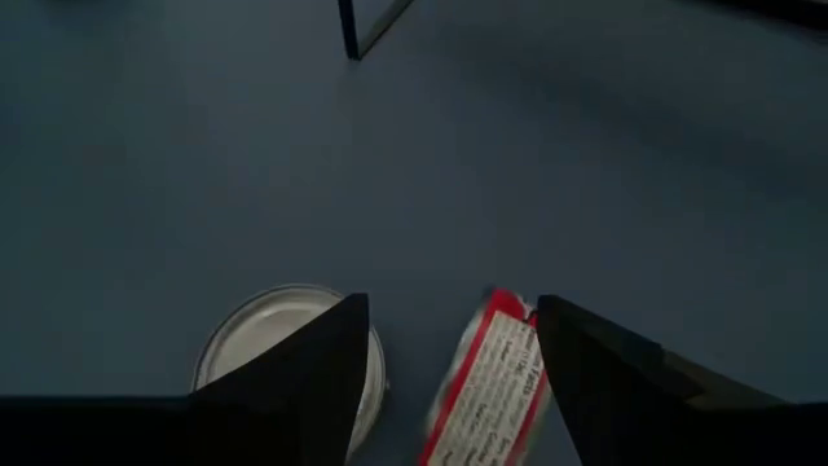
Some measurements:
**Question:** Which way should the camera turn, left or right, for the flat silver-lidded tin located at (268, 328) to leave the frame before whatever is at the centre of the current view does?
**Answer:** right

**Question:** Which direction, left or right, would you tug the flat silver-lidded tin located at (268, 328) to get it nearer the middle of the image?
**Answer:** right

